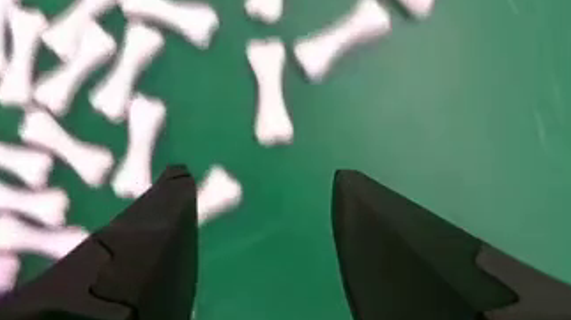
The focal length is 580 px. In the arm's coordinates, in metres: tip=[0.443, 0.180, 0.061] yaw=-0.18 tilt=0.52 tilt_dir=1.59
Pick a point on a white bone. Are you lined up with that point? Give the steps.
White bone: pixel (214, 195)
Going straight down, the gripper lands at: (268, 189)
Gap right in the picture ≈ -0.014 m
Gap up in the picture ≈ -0.002 m
Picture right, in the arm's axes = (cos(yaw), sin(yaw)) = (cos(-0.18), sin(-0.18)) = (0.984, -0.179)
Picture up, in the arm's axes = (-sin(yaw), cos(yaw)) = (0.179, 0.984)
Move = gap right × picture right + gap up × picture up = -0.014 × (0.984, -0.179) + (-0.002) × (0.179, 0.984) = (-0.014, 0.001) m
Target = tip + move = (0.443, 0.180) + (-0.014, 0.001) = (0.429, 0.181) m
Distance to move = √((-0.014)² + 0.001²) = 0.014 m
Lined up (within 0.02 m)? 0.014 < 0.02, so yes
